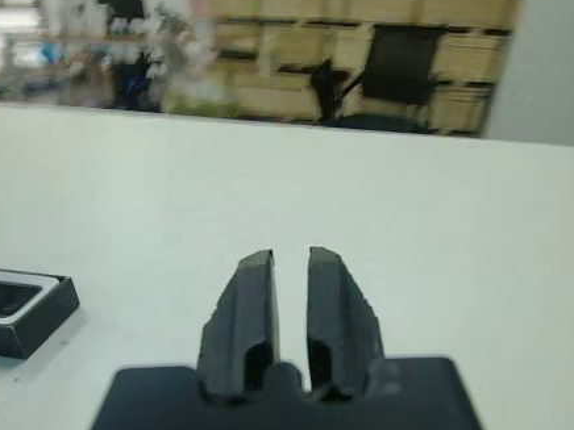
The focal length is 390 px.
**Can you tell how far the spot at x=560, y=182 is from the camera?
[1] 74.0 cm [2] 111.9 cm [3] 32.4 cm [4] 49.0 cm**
[4]

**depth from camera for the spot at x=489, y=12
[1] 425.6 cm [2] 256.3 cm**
[2]

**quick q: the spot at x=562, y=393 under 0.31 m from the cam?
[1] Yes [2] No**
[1]

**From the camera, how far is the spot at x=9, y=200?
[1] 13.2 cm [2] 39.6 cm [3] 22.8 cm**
[2]

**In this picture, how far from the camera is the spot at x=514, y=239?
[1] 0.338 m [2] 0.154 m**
[1]

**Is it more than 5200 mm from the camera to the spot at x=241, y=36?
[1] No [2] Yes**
[1]

